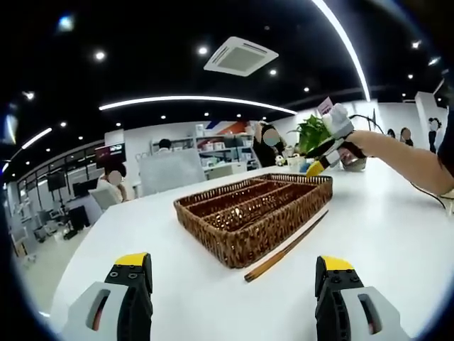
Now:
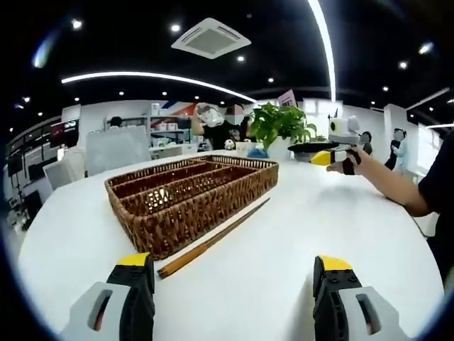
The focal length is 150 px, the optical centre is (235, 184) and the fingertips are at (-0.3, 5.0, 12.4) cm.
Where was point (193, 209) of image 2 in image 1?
[273, 224]
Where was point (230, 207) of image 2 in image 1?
[298, 220]
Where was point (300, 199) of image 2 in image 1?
[354, 210]
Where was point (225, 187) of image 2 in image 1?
[295, 203]
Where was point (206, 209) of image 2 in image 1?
[281, 223]
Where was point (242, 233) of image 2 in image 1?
[308, 244]
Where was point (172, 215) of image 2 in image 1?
[259, 229]
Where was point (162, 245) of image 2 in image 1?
[248, 254]
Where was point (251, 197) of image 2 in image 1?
[313, 211]
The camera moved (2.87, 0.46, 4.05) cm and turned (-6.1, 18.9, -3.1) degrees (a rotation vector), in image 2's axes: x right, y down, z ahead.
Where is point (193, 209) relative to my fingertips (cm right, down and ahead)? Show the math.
In image 1: (273, 224)
Lens distortion: too large to triangulate
Depth by eye ≈ 15.8 cm
Right of the camera ≈ -4.6 cm
Down from the camera ≈ 2.8 cm
Offset = (right, down, depth) - fingertips = (-4.6, 2.8, 15.8) - (-0.3, 5.0, 12.4) = (-4.3, -2.2, 3.4) cm
Between the fingers? no
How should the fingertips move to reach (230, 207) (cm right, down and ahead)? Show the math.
In image 1: (298, 220)
Lens distortion: too large to triangulate
Depth by eye ≈ 21.6 cm
Right of the camera = (x - centre x) · depth / focal length = (230 - 235) · 21.6 / 150 = -0.7 cm
Down from the camera = (y - centre y) · depth / focal length = (207 - 184) · 21.6 / 150 = 3.3 cm
Offset = (right, down, depth) - fingertips = (-0.7, 3.3, 21.6) - (-0.3, 5.0, 12.4) = (-0.4, -1.7, 9.2) cm
Between the fingers? no
